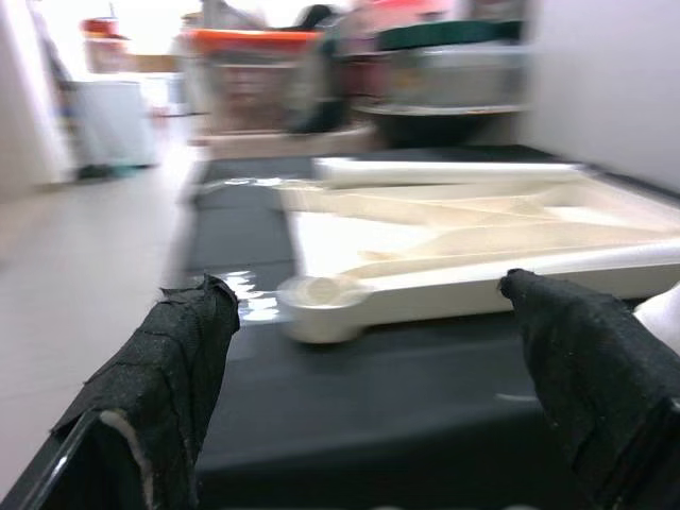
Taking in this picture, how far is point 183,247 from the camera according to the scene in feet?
1.798

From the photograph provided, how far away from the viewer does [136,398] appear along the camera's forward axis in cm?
6.1

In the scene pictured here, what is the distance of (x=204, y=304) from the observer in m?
0.087

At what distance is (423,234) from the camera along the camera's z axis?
54.8cm

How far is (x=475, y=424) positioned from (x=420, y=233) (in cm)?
30.3

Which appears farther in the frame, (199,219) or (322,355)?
(199,219)

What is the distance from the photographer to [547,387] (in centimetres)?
8.5

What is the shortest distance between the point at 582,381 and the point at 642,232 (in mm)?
511

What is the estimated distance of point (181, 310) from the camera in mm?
81

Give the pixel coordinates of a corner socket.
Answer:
[317,298]

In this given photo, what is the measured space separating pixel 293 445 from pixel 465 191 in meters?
0.492

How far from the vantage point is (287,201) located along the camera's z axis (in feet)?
2.143

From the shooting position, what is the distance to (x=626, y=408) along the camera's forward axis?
0.065 metres

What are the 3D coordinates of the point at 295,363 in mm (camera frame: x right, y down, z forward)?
(-37, 84, 332)

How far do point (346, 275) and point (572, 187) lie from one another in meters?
0.469

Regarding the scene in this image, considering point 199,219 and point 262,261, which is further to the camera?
point 199,219

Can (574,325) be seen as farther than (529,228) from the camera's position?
No

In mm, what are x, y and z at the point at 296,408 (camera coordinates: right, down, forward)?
(-32, 104, 292)
